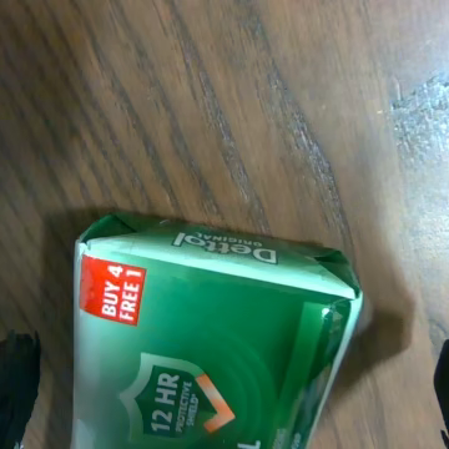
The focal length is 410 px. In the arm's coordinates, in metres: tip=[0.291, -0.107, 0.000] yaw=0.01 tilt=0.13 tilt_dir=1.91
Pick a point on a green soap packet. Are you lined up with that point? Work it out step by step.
Green soap packet: at (218, 311)
Spot straight below the gripper: (234, 371)
Gap right in the image ≈ -0.003 m
Gap up in the image ≈ 0.023 m
Image right, in the arm's axes = (cos(yaw), sin(yaw)) = (cos(0.01), sin(0.01)) = (1.000, 0.010)
Image up, in the arm's axes = (-sin(yaw), cos(yaw)) = (-0.010, 1.000)
Move = gap right · image right + gap up · image up = -0.003 · (1.000, 0.010) + 0.023 · (-0.010, 1.000) = (-0.003, 0.023) m
Goal = tip + move = (0.291, -0.107) + (-0.003, 0.023) = (0.288, -0.084) m
Length of the move = √((-0.003)² + 0.023²) = 0.023 m
Lined up (within 0.02 m)? 0.023 ≥ 0.02, so no
